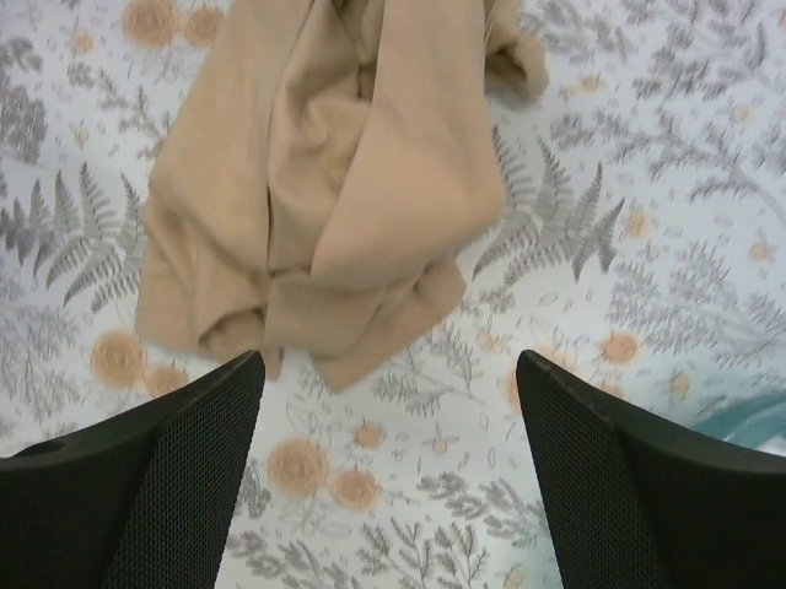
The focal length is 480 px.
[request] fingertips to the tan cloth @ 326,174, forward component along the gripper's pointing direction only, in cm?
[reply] 11.7 cm
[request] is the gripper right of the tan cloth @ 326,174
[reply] yes
